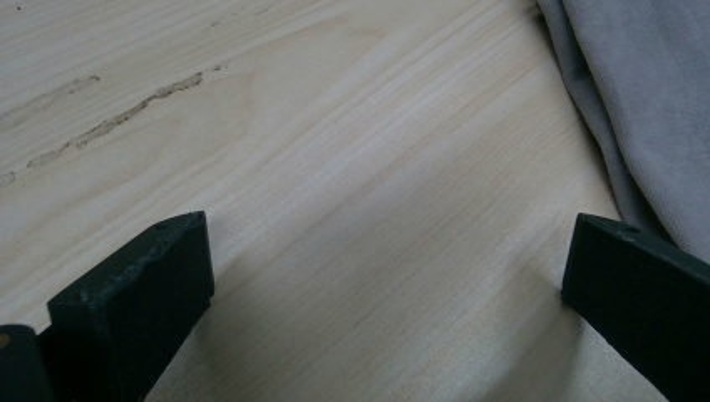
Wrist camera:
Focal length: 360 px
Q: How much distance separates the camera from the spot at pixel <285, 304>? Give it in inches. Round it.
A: Around 4 in.
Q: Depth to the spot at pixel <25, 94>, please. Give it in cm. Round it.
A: 13 cm.
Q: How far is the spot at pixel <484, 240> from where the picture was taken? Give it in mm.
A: Maybe 108 mm.
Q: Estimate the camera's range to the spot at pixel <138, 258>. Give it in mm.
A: About 64 mm from the camera.
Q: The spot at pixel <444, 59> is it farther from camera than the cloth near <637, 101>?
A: Yep
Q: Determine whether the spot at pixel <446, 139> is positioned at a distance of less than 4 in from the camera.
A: Nope
